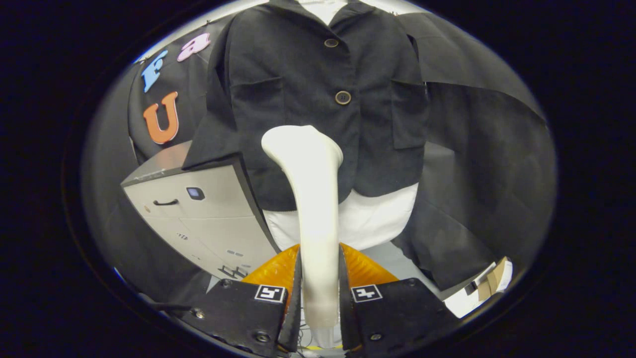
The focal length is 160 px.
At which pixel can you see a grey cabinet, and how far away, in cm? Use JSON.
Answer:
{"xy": [199, 214], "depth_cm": 29.9}

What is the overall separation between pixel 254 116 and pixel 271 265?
20.4cm

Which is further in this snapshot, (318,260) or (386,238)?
(386,238)

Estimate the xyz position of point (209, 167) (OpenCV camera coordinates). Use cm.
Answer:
(-19.5, -2.7, 22.7)

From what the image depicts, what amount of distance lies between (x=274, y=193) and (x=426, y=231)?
1058 millimetres

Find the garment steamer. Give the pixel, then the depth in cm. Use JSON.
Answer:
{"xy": [311, 199], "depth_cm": 12.8}

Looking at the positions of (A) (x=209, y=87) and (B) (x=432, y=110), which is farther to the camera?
(B) (x=432, y=110)

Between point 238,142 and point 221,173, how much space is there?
74mm

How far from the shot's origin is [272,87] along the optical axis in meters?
0.177

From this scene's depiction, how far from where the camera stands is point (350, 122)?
0.221 metres

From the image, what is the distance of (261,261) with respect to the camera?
49.4 centimetres

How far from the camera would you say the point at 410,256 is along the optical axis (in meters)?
1.037

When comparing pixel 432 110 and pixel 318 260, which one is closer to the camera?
pixel 318 260

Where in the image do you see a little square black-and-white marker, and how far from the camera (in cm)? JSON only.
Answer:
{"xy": [271, 293], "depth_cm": 5.8}

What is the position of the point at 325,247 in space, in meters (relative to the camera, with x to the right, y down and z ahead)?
(0.003, 0.060, 0.115)

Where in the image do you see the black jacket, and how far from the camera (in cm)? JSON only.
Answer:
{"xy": [318, 100], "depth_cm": 20.0}

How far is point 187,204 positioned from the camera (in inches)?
10.74

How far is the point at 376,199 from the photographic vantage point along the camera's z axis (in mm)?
298

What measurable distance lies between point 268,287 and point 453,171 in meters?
0.922

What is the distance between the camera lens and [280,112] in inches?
7.72

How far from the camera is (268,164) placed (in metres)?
0.225
